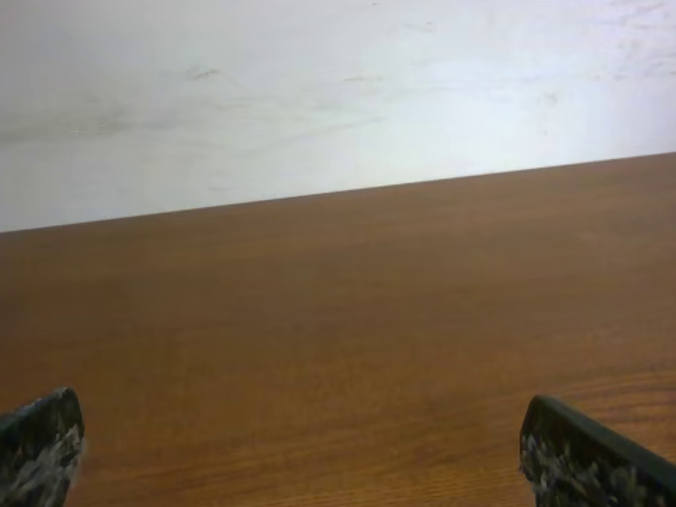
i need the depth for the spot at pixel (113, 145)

Approximately 21.9 inches.

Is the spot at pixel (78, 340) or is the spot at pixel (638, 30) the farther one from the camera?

The spot at pixel (638, 30) is the farther one.

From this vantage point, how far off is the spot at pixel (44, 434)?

It's 3.0 inches away.

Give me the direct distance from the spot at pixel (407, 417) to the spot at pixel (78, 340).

It comes to 11.3 inches.

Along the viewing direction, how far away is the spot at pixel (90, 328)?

Somewhere near 15.7 inches.

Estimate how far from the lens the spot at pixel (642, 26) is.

The camera is 23.5 inches from the spot at pixel (642, 26).

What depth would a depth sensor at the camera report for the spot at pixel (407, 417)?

The depth is 11.9 inches.

